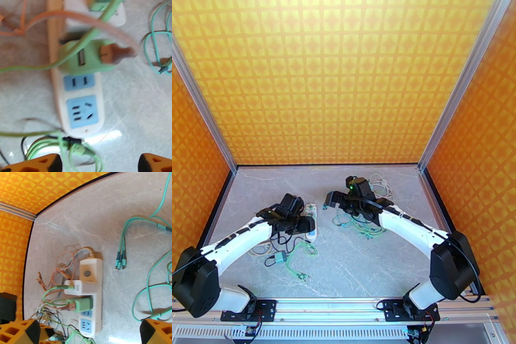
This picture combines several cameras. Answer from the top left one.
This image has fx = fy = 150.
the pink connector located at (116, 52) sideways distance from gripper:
right: 1 centimeter
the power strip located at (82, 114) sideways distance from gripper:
left: 2 centimeters
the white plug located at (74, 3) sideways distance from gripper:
left: 2 centimeters
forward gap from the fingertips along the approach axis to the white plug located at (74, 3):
6 centimeters
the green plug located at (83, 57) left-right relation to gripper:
left
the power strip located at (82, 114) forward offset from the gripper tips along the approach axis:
7 centimeters
